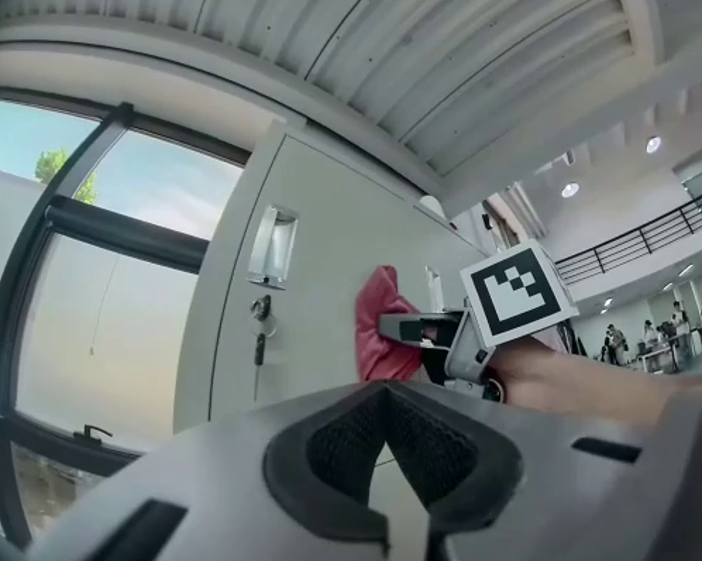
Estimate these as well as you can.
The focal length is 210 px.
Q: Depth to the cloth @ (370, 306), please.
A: Around 0.262 meters.
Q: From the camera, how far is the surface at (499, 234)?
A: Around 3.503 meters.
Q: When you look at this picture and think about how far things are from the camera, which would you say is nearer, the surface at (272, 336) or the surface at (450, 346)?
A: The surface at (450, 346).
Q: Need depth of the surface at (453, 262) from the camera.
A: Around 0.462 meters.
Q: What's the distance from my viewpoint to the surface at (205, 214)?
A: Around 0.894 meters.
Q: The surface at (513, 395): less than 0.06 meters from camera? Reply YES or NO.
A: NO.
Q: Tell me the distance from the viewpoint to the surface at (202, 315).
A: Around 0.176 meters.
